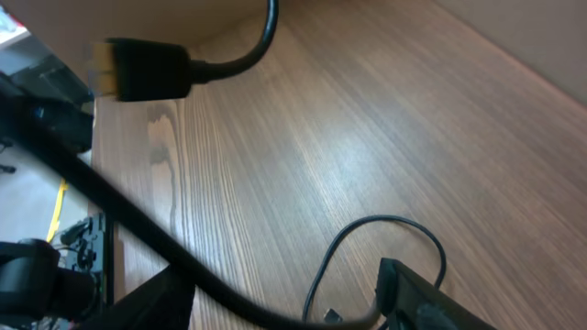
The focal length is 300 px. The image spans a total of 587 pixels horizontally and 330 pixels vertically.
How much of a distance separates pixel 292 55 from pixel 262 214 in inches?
14.08

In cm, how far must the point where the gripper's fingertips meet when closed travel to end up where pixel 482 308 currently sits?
33.3

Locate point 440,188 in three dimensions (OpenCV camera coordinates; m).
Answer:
(0.204, 0.033, 0.402)

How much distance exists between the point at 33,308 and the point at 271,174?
1.103 feet

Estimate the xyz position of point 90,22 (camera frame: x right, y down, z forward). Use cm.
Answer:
(-44.2, -31.3, 65.0)

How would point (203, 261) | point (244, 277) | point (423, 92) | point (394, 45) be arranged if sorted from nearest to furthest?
point (244, 277), point (203, 261), point (423, 92), point (394, 45)

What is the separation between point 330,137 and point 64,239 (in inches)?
19.08

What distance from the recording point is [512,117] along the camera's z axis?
1.396 feet

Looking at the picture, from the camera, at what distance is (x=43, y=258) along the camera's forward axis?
0.364 meters

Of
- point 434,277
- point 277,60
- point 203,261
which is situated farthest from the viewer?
point 277,60

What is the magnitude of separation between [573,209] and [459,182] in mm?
121

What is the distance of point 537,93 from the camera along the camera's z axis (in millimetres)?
434

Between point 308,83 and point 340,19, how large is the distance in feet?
0.640

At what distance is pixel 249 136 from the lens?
54.6cm

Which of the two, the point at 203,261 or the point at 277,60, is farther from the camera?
the point at 277,60

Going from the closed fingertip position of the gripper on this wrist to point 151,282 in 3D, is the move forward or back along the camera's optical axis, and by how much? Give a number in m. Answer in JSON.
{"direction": "back", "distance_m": 0.022}

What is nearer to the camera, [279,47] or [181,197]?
[181,197]

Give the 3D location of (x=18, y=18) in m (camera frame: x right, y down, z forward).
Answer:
(-0.555, -0.297, 0.603)

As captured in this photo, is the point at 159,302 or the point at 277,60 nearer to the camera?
the point at 159,302

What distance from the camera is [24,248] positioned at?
0.355 metres

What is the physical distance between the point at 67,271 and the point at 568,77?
75.2 cm

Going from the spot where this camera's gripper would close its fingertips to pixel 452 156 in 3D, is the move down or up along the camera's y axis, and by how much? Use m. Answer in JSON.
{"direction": "up", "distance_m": 0.046}

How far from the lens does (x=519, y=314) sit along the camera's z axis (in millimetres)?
311

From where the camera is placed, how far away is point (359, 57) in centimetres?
57.4

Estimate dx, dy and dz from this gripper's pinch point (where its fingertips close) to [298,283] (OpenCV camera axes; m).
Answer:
(0.011, 0.122, 0.294)

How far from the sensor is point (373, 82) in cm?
53.0

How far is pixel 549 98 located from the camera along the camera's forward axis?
1.393ft
